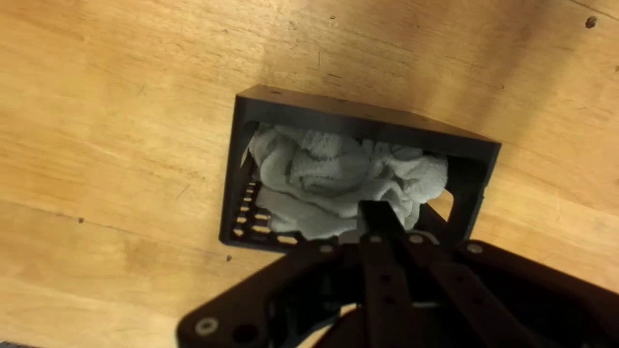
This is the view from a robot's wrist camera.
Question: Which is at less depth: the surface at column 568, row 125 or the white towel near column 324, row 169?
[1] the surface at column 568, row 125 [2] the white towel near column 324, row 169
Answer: 2

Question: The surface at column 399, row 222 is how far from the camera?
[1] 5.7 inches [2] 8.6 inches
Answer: 1

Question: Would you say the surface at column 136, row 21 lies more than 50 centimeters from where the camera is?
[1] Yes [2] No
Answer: 2

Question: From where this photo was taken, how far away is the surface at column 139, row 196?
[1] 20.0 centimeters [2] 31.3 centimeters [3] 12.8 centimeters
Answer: 2

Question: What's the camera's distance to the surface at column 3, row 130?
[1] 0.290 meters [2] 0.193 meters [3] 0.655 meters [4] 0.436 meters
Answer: 1

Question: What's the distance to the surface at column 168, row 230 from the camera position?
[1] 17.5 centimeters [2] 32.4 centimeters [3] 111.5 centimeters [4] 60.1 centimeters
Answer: 2

